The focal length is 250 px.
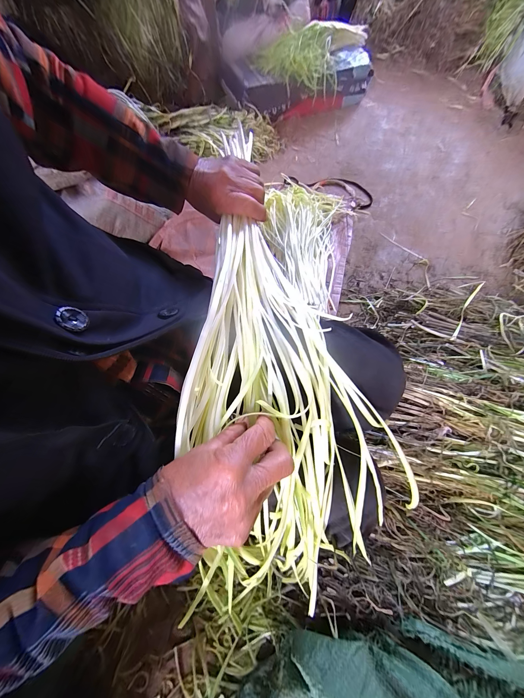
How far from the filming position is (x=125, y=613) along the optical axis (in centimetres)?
53.1

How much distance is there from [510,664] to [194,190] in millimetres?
728

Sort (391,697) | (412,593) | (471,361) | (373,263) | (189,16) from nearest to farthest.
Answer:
(391,697)
(412,593)
(471,361)
(373,263)
(189,16)

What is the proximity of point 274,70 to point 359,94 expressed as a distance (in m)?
0.482

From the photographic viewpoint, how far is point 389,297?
0.804m

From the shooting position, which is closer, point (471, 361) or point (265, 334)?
point (265, 334)

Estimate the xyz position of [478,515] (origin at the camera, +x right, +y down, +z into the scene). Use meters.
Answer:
(0.370, 0.286, 0.426)

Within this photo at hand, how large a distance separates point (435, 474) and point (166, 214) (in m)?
1.070

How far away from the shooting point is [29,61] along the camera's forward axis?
0.238m

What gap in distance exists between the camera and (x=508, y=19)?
1.249 meters

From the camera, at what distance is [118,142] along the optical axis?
11.37 inches

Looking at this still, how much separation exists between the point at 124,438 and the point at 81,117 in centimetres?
34.4

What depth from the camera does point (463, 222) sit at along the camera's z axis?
37.99 inches

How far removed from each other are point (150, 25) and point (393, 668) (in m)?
1.993

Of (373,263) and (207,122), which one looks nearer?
(373,263)

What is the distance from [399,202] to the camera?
1.019 meters

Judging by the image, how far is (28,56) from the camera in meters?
0.238

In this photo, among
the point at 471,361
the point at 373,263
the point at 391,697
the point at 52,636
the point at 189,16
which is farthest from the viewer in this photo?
the point at 189,16

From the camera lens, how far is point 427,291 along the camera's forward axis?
75.0 cm

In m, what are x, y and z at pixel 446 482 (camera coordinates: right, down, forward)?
(0.311, 0.225, 0.419)

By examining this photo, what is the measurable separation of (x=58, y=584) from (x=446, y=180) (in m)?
1.582

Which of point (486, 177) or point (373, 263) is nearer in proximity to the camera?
point (373, 263)

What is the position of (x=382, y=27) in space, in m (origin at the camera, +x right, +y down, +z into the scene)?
(0.705, -1.885, 1.457)
